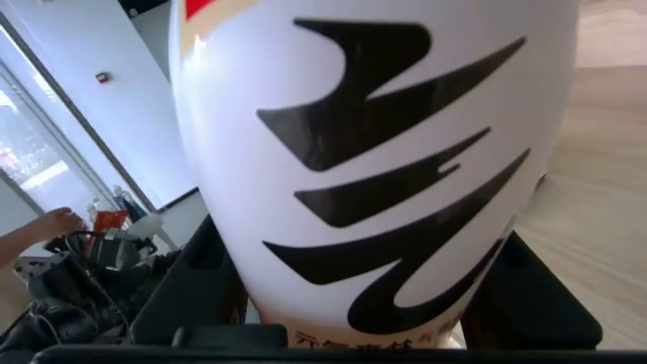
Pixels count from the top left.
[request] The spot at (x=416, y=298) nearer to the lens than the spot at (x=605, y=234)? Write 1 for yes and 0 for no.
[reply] 1
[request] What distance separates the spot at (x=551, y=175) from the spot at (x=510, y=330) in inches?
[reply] 15.1 inches
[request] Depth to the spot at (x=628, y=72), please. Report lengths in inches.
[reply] 19.1 inches
